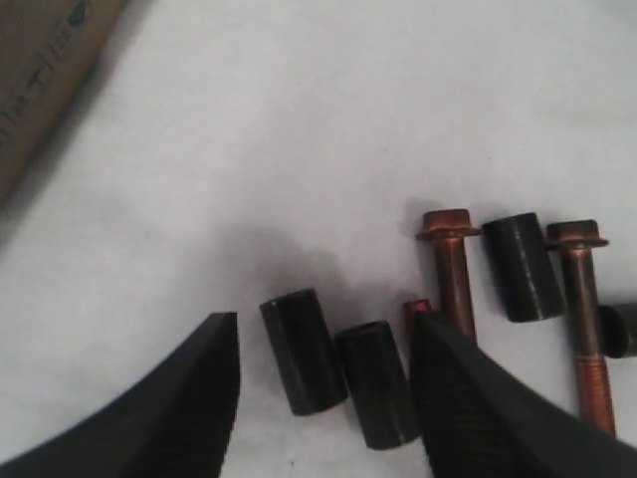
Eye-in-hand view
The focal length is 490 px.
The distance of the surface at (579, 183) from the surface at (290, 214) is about 11.1 cm.
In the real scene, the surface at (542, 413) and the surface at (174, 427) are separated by 5.5 cm, point to point.
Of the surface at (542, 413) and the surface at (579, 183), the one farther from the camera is the surface at (579, 183).
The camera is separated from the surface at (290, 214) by 16.4 cm.
